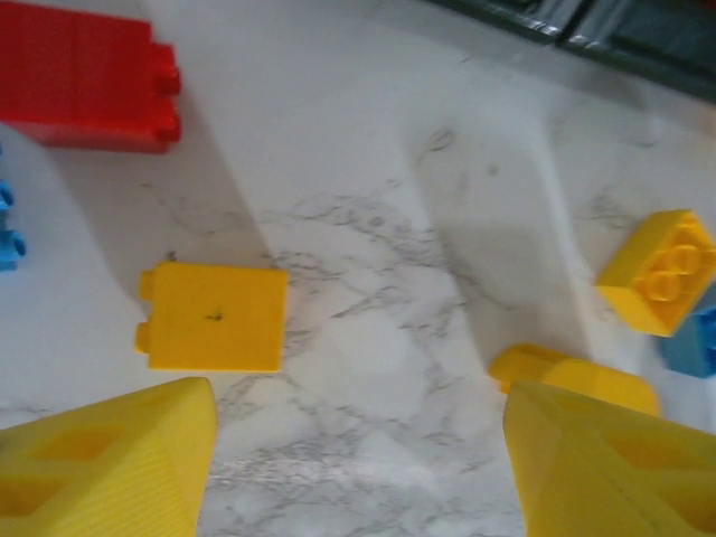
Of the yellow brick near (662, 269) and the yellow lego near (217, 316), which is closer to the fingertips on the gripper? the yellow lego
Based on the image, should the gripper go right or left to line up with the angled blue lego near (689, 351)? right
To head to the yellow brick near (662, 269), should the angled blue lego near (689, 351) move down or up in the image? up
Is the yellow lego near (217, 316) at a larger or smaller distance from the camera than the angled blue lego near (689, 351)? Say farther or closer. closer
